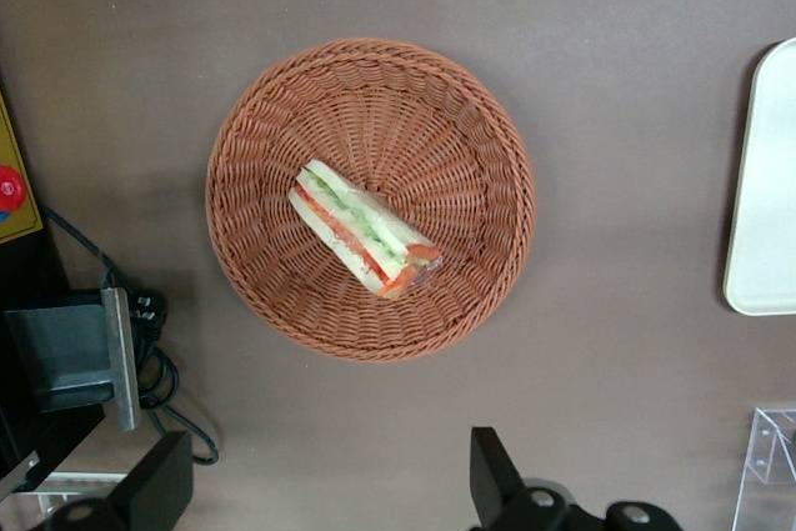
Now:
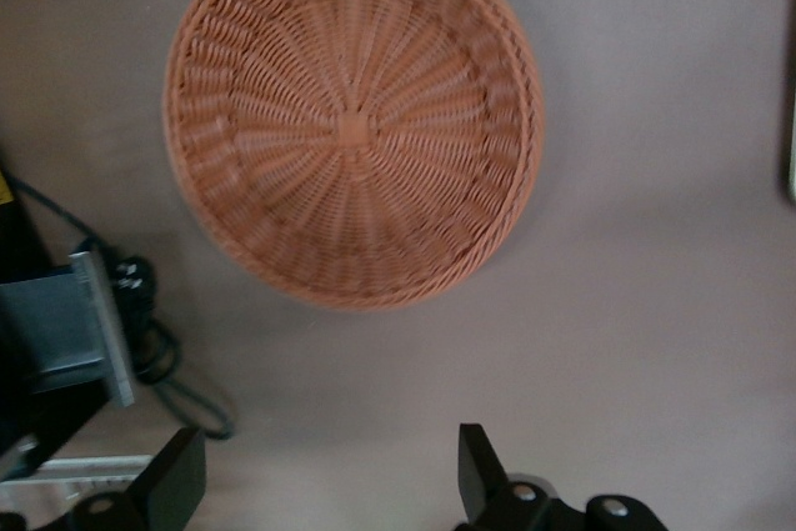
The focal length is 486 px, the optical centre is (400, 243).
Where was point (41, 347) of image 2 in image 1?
[56, 367]
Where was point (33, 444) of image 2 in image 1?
[35, 460]
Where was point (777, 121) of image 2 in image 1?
[717, 239]
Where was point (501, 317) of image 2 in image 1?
[477, 376]
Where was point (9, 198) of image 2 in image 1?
[39, 226]
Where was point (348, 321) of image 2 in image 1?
[340, 367]
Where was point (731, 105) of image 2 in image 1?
[683, 222]
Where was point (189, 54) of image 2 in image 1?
[239, 129]
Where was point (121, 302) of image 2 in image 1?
[135, 333]
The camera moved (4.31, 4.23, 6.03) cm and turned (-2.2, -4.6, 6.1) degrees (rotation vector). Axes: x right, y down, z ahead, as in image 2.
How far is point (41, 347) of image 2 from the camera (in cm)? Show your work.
Match in image 1: (56, 367)
Lens distortion: small
Without the rotation = (56, 367) rotated by (2.2, 4.6, -6.1) degrees = (127, 373)
Parallax in x = 127 - 41 = 86 px
Pixels from centre = 127 - 400 = -273 px
Depth = (focal length * move right - pixels from centre * move ahead) / parallax = (486 * 4.31 - (-273) * 6.03) / 86 = (2094.66 - (-1646.19)) / 86 = 3740.85 / 86 = 43.5 cm
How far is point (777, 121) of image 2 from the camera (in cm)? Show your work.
Match in image 1: (717, 239)
Lens distortion: small
Without the rotation = (717, 239) rotated by (2.2, 4.6, -6.1) degrees = (773, 182)
Parallax in y = 182 - 121 = 61 px
Pixels from centre = 182 - 243 = -61 px
Depth = (focal length * move down - pixels from centre * move ahead) / parallax = (486 * 4.23 - (-61) * 6.03) / 61 = (2055.78 - (-367.83)) / 61 = 2423.61 / 61 = 39.7 cm
